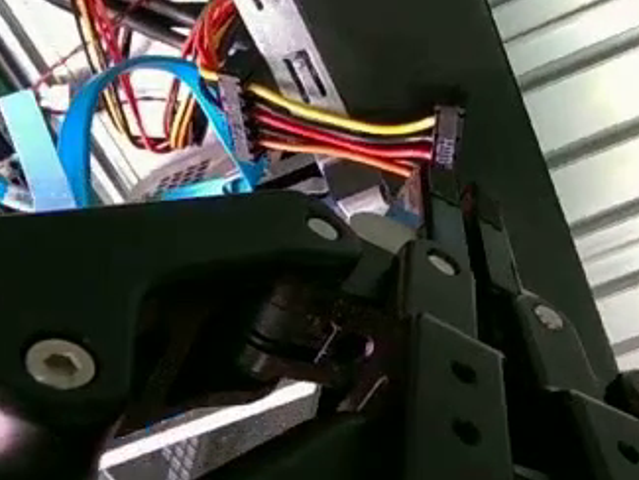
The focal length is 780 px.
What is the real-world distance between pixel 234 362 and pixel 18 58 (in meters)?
0.276

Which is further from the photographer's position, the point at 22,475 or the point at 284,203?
the point at 284,203

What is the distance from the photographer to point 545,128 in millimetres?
355

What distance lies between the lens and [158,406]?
0.335 ft

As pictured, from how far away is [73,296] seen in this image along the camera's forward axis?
0.268 feet

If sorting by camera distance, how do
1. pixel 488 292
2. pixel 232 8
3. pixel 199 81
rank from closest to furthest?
pixel 488 292 → pixel 232 8 → pixel 199 81

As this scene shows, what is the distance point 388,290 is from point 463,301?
0.012 m

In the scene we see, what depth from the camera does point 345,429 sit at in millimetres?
87

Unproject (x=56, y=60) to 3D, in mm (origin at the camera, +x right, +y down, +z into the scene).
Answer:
(-111, -76, 344)

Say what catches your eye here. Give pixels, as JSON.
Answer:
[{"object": "red-and-yellow power cable", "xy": [339, 132]}]

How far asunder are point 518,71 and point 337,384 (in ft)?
0.864

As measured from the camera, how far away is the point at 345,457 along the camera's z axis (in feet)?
0.273

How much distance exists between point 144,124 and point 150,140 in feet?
0.056

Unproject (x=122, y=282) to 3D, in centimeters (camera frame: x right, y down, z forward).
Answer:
(-2.1, 0.5, 8.7)

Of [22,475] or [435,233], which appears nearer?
[22,475]

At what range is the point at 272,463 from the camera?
0.078 metres

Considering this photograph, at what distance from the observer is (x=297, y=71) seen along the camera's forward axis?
174mm

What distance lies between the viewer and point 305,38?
17.0cm
